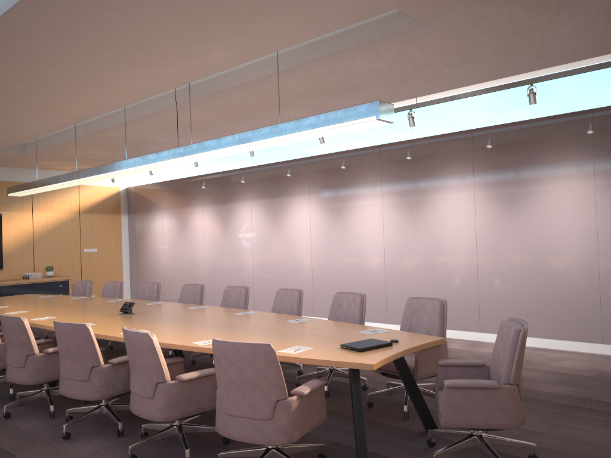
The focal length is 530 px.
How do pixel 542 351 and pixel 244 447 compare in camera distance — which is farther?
pixel 542 351

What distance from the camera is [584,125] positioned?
21.7 ft

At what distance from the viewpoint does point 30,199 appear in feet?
39.1

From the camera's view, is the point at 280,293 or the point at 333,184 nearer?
the point at 280,293

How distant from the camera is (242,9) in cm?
350

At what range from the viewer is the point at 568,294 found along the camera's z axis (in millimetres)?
6773

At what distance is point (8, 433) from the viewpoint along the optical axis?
4.49 m

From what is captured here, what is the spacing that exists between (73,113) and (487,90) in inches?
188

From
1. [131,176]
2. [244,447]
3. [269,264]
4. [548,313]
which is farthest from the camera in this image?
[131,176]

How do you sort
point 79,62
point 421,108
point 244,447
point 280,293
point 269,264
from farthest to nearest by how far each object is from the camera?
point 269,264, point 421,108, point 280,293, point 79,62, point 244,447

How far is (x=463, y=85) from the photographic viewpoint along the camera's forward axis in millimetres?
5514

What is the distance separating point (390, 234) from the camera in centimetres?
851

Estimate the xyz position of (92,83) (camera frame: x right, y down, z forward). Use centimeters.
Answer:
(-201, -137, 499)

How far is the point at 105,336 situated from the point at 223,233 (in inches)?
255

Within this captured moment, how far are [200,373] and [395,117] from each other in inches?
244

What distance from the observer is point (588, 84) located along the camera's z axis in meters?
6.89

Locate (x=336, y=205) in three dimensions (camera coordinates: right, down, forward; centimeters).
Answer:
(55, -41, 922)

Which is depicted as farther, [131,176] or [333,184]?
[131,176]

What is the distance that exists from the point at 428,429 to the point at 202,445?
5.78 ft

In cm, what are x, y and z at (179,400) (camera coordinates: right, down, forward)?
(-89, 121, 373)

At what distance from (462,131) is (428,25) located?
4.04 m

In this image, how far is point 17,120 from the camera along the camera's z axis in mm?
6332

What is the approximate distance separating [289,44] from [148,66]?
4.23 feet
